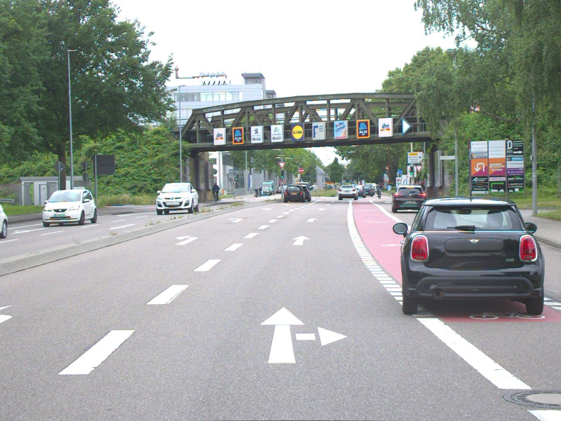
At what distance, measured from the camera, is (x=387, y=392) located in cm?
900

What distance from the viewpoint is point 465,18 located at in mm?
65635

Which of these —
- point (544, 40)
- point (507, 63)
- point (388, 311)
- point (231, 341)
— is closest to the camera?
point (231, 341)

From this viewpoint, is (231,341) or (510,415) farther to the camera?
(231,341)

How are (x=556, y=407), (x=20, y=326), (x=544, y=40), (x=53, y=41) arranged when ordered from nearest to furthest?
1. (x=556, y=407)
2. (x=20, y=326)
3. (x=544, y=40)
4. (x=53, y=41)

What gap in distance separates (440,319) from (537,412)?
18.7 ft

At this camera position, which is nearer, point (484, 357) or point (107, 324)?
point (484, 357)

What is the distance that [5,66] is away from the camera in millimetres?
63985

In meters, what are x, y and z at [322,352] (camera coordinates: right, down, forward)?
(0.38, 1.31, 11.16)

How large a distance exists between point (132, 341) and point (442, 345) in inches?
120

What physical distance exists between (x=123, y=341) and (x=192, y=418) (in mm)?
3954

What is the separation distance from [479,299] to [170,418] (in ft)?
20.4

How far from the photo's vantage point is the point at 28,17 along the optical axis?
7150 cm

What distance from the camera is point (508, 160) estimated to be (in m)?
77.0

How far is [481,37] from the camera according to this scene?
63.5 metres

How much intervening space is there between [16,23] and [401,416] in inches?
2316

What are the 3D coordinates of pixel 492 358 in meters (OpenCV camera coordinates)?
(1.92, 1.32, 10.84)

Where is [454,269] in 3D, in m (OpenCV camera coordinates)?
(1.96, 0.66, 13.51)

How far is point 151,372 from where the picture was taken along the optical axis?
9.83 meters

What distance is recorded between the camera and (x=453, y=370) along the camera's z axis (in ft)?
33.1

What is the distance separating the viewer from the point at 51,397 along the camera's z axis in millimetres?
8695

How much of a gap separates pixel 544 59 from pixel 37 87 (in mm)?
37762

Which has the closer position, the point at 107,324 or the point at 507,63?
the point at 107,324
